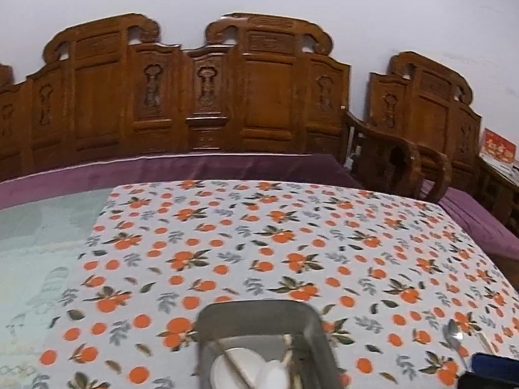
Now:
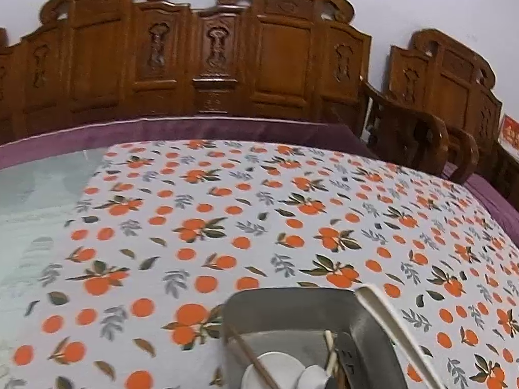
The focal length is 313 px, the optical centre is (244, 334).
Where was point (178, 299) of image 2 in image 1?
[169, 315]
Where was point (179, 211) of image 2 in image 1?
[171, 245]
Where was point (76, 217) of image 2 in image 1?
[87, 250]
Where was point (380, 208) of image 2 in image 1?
[347, 233]
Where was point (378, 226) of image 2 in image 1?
[342, 248]
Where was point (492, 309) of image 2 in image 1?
[450, 312]
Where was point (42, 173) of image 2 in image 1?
[55, 211]
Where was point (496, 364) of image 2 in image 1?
[449, 358]
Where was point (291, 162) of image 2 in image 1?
[269, 197]
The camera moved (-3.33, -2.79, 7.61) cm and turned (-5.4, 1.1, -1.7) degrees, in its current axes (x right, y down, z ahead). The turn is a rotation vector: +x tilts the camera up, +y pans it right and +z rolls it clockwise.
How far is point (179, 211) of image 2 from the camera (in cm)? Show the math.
In image 1: (171, 245)
Lens distortion: too large to triangulate
Depth: about 36.5 cm
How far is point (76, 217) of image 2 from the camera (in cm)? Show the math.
In image 1: (87, 250)
Lens distortion: too large to triangulate
Depth: about 34.5 cm
